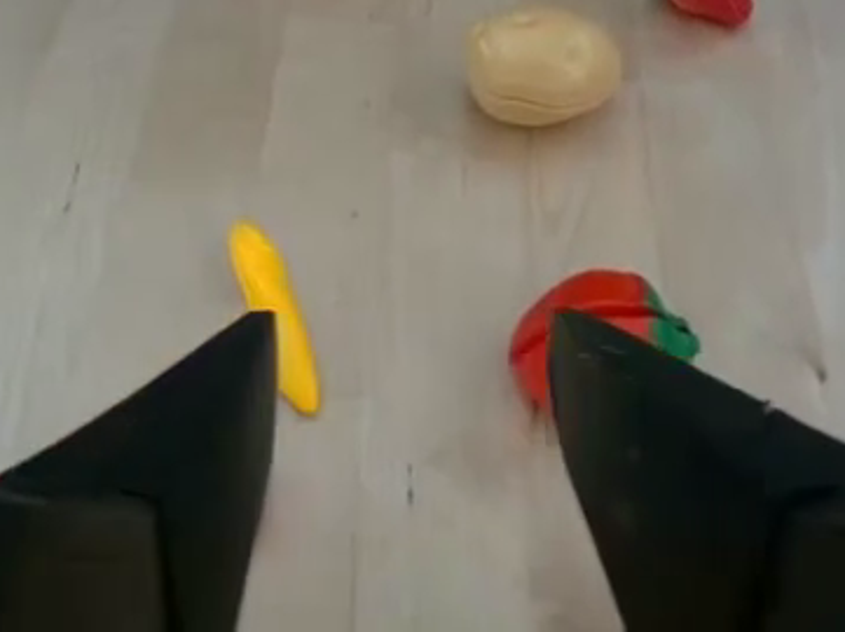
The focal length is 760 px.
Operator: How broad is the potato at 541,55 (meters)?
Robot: Looks like 0.051 meters.
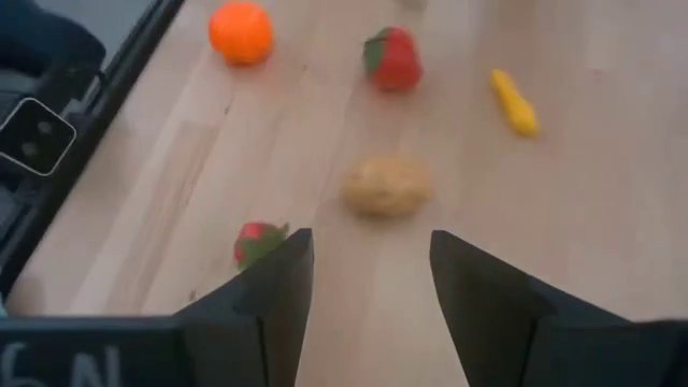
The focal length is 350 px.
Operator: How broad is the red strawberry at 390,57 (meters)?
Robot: Looks like 0.040 meters.
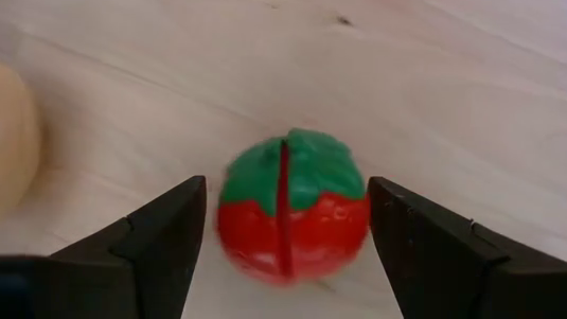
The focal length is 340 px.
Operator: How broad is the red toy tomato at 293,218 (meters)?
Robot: Looks like 0.043 meters.
